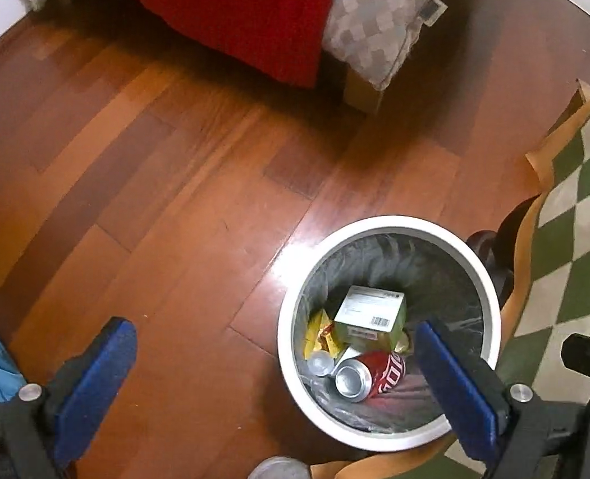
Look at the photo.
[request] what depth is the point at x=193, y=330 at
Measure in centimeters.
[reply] 56.4cm
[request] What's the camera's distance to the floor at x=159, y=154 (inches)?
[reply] 27.0in
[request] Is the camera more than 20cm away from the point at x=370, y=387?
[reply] yep
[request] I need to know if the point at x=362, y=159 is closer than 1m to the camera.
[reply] yep
